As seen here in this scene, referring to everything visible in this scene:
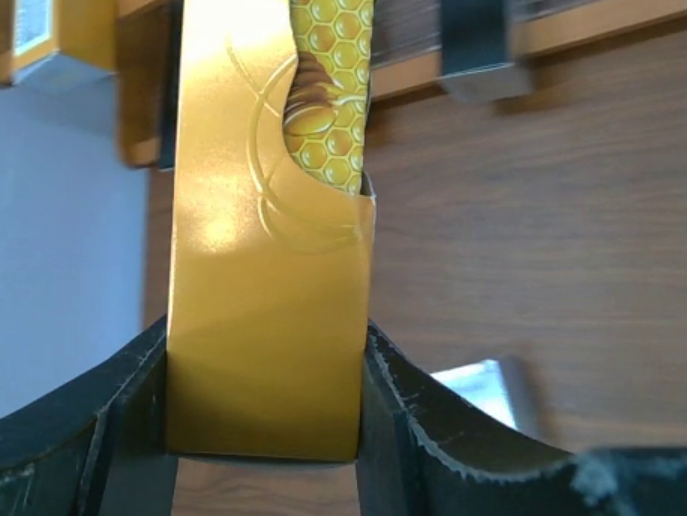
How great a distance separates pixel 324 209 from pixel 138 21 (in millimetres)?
497

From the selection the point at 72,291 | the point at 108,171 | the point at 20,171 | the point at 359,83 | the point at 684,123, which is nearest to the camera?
the point at 359,83

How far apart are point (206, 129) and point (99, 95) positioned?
19.50 inches

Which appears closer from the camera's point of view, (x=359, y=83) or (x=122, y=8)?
(x=359, y=83)

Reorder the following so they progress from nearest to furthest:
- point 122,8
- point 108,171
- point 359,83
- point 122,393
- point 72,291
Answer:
1. point 122,393
2. point 359,83
3. point 122,8
4. point 72,291
5. point 108,171

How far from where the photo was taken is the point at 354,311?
4.65 inches

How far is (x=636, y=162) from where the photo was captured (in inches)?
13.28

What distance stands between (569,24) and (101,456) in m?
0.344

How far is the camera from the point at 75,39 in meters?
0.323

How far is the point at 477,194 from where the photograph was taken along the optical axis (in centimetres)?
38.5

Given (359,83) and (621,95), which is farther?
(621,95)

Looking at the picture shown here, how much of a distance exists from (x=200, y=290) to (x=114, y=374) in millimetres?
24

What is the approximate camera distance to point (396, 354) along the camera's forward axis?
0.114 meters

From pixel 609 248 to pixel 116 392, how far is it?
1.029 feet

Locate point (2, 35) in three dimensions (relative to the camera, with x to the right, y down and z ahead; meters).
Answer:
(-0.266, -0.173, 0.427)

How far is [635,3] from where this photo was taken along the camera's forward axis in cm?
31.9

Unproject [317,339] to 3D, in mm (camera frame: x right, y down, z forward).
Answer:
(-5, 16, 118)

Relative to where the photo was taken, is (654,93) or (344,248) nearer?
(344,248)

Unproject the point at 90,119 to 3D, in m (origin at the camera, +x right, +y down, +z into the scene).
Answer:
(-0.240, -0.131, 0.532)

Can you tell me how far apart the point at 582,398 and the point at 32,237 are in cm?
43.4

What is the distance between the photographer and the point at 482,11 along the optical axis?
0.316m

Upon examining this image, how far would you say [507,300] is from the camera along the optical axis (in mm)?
371

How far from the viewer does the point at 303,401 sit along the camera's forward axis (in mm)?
119
